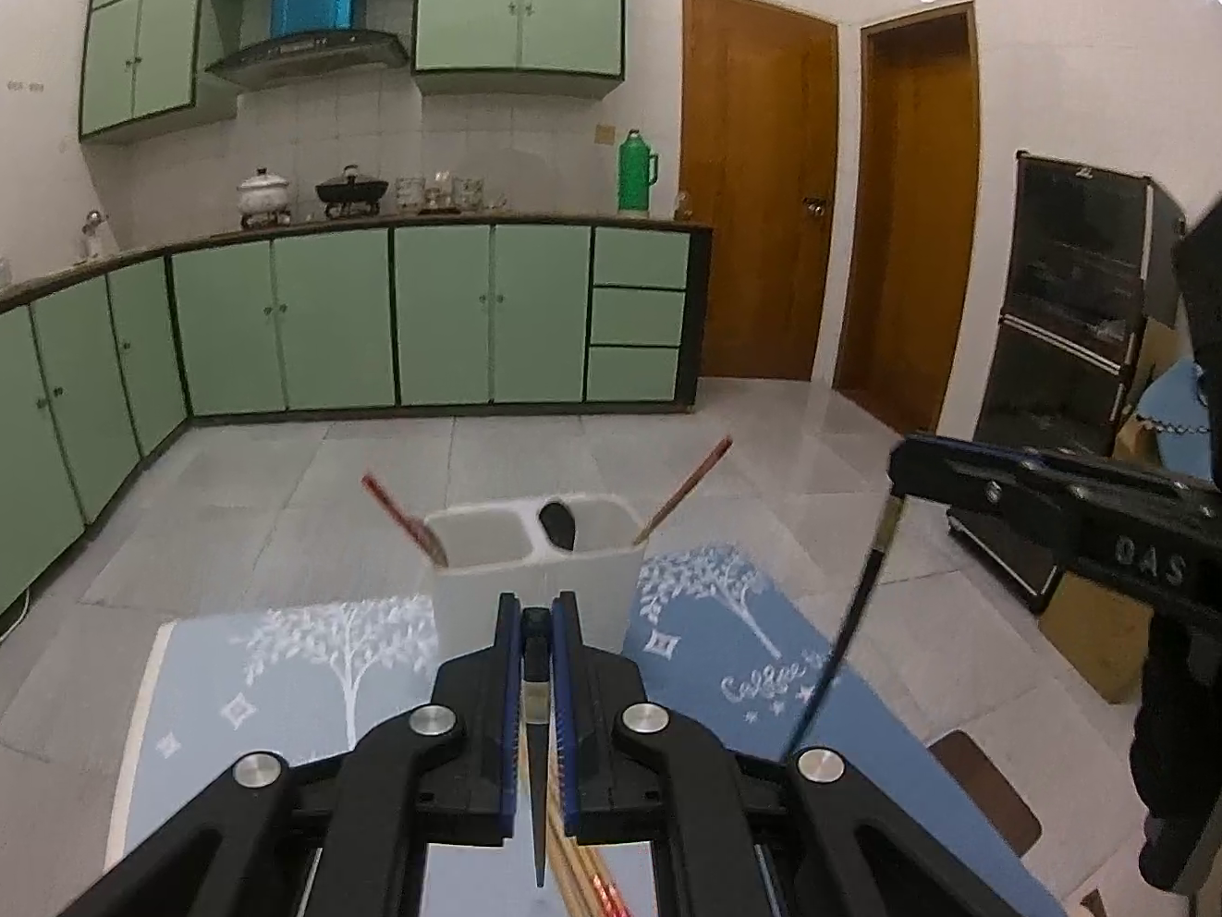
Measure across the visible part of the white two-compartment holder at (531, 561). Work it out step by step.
Actual span: about 13.8 cm
Edges: (433, 580), (637, 571)
Apparent span = sqrt((637 - 433)^2 + (580 - 571)^2) = 204 px
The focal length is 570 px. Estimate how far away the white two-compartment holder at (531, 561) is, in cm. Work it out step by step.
Depth = focal length * actual span / apparent span = 570 * 13.8 / 204 = 38.6 cm
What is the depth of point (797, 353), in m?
2.833
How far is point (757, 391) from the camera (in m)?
2.673
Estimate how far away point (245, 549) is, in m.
1.389
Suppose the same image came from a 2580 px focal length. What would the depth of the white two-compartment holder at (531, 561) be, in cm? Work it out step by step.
Depth = focal length * actual span / apparent span = 2580 * 13.8 / 204 = 174.5 cm
